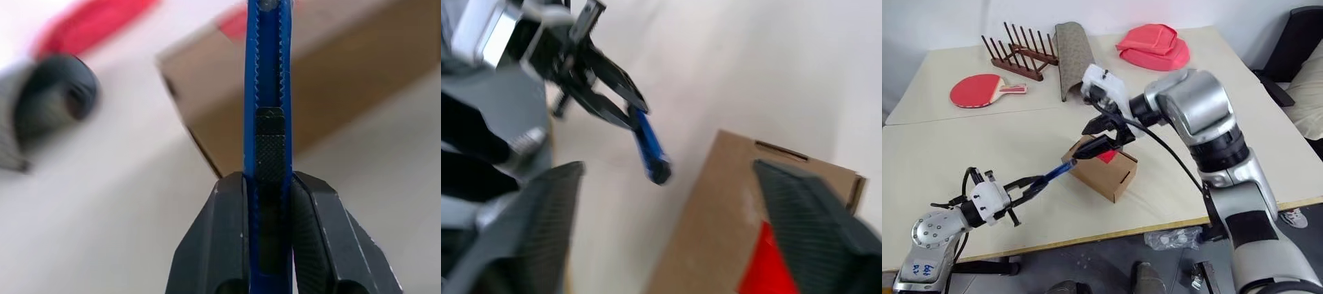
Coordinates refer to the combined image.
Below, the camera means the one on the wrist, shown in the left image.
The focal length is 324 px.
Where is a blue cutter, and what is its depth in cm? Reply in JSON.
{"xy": [266, 89], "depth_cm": 9.5}
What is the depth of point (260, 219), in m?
0.085
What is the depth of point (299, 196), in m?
0.080
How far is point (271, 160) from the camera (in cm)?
8.7
